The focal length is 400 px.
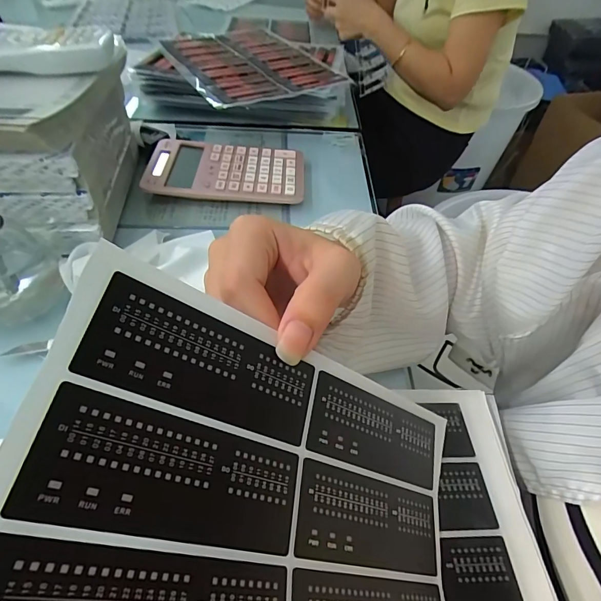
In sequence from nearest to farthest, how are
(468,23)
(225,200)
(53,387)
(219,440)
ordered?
(53,387) < (219,440) < (225,200) < (468,23)

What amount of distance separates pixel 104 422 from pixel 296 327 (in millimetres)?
81

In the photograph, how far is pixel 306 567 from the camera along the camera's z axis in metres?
0.15

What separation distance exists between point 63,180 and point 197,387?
0.26 m

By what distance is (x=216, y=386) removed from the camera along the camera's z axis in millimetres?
149

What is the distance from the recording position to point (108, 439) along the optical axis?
4.72 inches

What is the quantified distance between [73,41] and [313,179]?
273 mm

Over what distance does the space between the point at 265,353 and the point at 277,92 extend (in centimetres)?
44.9

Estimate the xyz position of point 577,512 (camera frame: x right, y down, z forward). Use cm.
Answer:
(15.1, 11.6, 21.6)

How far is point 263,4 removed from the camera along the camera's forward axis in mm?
1038

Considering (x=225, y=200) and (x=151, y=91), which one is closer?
(x=225, y=200)

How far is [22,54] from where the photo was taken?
1.057 ft

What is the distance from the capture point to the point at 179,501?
127 millimetres

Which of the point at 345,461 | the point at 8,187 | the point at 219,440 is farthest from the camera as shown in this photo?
the point at 8,187

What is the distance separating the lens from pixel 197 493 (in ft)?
0.43

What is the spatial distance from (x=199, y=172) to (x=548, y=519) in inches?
17.17

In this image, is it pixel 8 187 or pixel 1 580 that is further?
pixel 8 187

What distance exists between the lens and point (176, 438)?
0.438 ft

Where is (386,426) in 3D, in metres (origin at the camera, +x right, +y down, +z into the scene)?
(0.044, 0.065, 0.205)

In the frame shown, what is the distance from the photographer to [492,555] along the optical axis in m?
0.21

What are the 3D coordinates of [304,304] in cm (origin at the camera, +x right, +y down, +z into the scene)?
(0.2, 0.2, 17.2)

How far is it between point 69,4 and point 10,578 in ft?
4.25

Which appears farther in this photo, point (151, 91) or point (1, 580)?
point (151, 91)
